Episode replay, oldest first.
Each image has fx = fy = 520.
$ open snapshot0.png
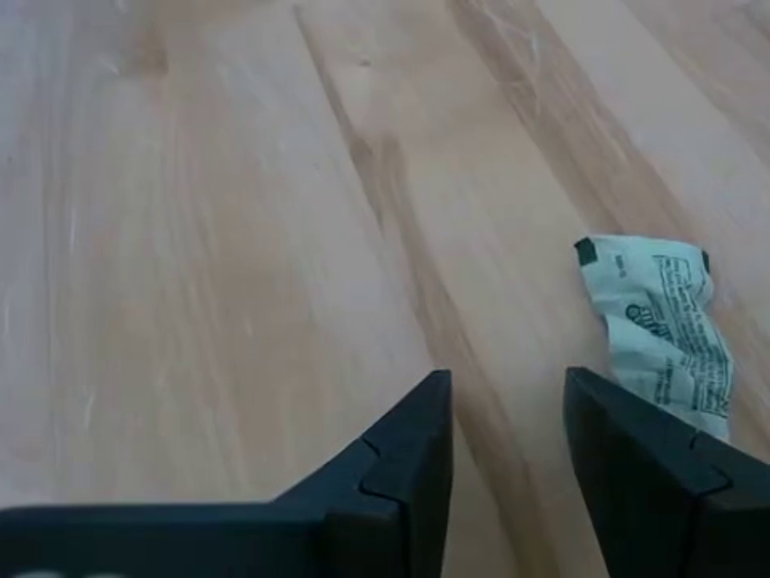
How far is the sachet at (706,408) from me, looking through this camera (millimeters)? 99 mm
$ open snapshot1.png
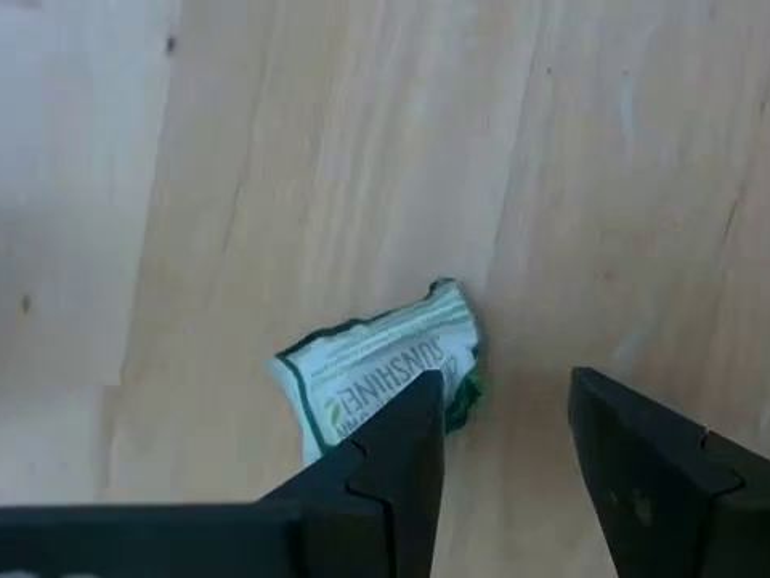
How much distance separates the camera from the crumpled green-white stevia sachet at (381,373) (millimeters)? 114 mm
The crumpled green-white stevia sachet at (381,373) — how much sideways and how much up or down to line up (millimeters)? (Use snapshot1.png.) left by 27 mm, up by 0 mm
